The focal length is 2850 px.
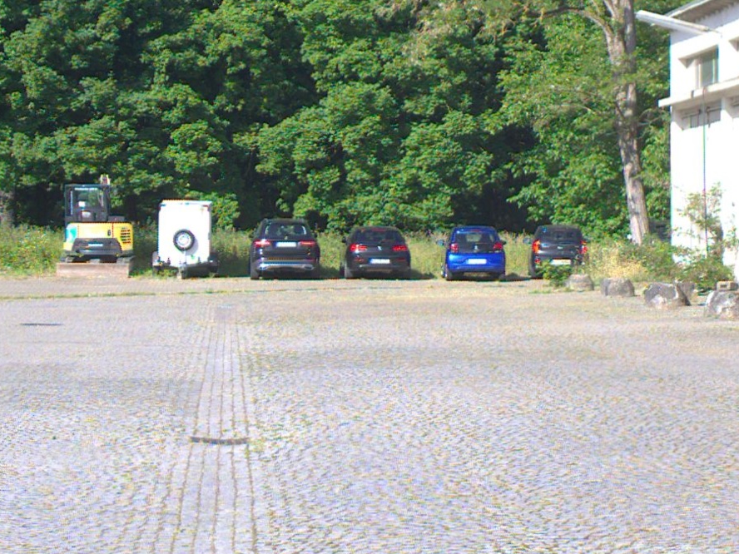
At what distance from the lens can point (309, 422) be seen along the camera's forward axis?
22.9m

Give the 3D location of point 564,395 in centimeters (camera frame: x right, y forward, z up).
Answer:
(167, 2451, -101)

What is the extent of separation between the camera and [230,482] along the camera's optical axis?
18.0m

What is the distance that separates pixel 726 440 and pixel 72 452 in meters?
4.57

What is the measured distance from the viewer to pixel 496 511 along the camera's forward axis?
50.1ft

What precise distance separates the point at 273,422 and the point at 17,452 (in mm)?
3526

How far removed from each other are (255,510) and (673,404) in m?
7.60

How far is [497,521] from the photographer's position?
48.3 ft

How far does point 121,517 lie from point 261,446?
625 centimetres

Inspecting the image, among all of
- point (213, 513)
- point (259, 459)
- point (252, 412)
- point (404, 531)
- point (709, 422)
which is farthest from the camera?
point (252, 412)

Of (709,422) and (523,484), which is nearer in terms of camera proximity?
(523,484)

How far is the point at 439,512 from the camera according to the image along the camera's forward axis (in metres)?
15.3

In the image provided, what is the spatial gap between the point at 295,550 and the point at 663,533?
177 centimetres

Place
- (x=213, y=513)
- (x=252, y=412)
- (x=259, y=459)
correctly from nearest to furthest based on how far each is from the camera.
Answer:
(x=213, y=513) < (x=259, y=459) < (x=252, y=412)

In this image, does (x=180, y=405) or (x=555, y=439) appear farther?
(x=180, y=405)

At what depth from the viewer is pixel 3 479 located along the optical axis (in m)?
17.6

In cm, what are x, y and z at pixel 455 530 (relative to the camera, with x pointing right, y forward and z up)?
(43, 1433, -126)

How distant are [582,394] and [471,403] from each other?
1.04m

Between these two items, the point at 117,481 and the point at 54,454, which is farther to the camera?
the point at 54,454

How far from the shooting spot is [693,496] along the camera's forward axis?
15.7 meters

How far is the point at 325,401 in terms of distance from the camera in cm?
2512

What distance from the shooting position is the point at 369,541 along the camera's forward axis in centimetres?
1405

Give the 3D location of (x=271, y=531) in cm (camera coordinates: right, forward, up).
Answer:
(-50, 1474, -131)
